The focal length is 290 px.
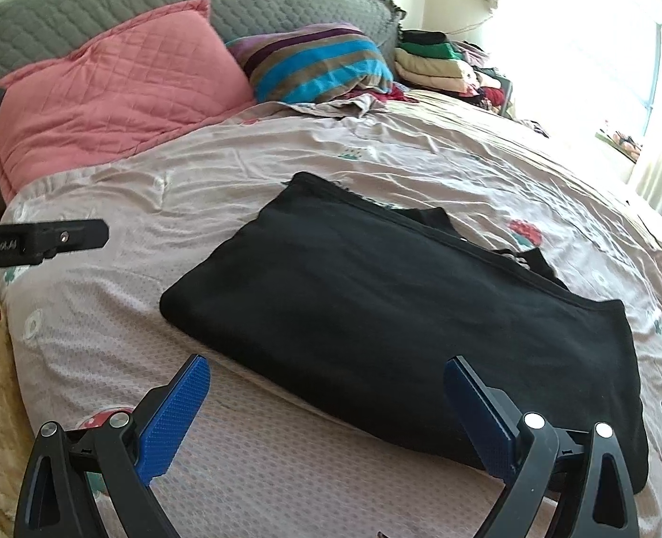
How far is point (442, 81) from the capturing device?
142.5 centimetres

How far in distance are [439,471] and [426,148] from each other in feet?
1.778

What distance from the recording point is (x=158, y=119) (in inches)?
19.43

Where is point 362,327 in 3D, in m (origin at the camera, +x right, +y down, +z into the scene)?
(0.019, 0.035, 0.172)

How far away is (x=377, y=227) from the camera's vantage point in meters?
0.264

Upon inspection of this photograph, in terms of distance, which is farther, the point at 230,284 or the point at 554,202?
the point at 554,202

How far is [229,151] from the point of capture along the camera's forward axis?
43.5 cm

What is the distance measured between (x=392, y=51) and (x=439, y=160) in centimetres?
151.4

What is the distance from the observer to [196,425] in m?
0.135

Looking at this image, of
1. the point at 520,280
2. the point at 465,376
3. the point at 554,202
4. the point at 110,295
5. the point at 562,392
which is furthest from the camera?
the point at 554,202

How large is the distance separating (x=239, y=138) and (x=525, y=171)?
60.7cm

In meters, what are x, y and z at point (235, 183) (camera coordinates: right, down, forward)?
(-0.122, -0.110, 0.348)

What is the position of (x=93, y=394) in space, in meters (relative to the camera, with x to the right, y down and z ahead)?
(-0.156, 0.081, 0.130)

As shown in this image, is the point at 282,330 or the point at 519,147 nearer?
the point at 282,330

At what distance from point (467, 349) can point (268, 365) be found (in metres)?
0.128

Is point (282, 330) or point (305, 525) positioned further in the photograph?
point (282, 330)

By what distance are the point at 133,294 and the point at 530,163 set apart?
2.569 feet

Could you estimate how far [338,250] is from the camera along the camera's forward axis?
22.7 cm

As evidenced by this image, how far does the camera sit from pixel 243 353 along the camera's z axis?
6.39 inches

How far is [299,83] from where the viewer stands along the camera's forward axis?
635mm

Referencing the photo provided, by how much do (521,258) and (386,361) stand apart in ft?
0.745

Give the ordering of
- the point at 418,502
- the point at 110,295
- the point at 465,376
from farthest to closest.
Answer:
the point at 110,295 > the point at 418,502 > the point at 465,376

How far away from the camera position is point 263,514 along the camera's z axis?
0.104 metres
